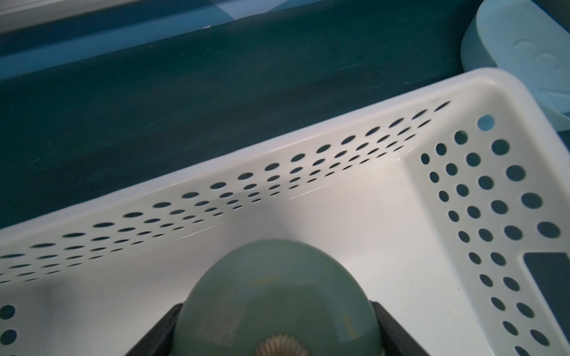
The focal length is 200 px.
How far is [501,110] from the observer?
0.343 ft

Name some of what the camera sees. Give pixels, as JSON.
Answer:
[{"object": "domed green canister", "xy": [274, 287]}]

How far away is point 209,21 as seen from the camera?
213mm

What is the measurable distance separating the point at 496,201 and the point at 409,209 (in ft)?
0.17

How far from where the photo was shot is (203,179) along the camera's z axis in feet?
0.31

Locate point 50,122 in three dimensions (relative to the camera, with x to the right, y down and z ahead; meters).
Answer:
(-0.218, -0.048, 0.186)

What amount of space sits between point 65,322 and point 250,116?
20.6cm

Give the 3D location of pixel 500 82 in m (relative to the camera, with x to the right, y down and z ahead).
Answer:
(0.103, -0.043, 0.101)

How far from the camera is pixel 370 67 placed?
0.668 ft

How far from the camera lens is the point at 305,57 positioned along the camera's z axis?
207mm

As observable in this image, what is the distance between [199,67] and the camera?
0.20m

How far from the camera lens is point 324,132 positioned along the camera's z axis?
100mm

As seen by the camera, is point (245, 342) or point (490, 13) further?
point (490, 13)

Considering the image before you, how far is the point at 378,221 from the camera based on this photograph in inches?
6.35

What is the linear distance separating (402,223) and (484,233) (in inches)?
1.85

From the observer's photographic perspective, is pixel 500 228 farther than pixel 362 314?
Yes

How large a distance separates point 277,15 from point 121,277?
268 millimetres

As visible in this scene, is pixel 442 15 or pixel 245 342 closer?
pixel 245 342
